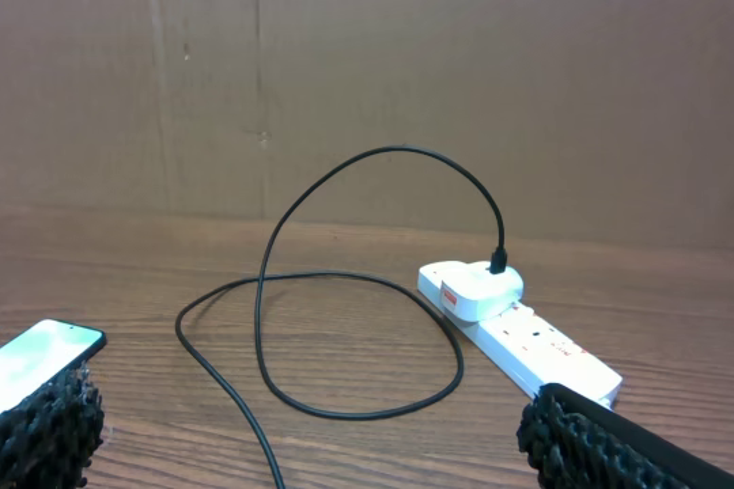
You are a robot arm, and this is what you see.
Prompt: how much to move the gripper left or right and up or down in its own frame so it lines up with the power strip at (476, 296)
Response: Go 13.0 centimeters right and 12.7 centimeters down.

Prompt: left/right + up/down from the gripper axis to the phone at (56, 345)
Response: It's 23.1 centimeters left and 16.6 centimeters down in the gripper's frame.

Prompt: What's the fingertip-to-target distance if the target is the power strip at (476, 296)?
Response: That's about 31.0 centimeters.

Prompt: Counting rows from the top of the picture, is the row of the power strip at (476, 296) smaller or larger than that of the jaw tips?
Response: The row number is smaller for the power strip at (476, 296).

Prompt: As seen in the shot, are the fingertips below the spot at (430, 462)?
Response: No.

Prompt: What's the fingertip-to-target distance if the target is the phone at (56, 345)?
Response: That's about 36.7 centimeters.

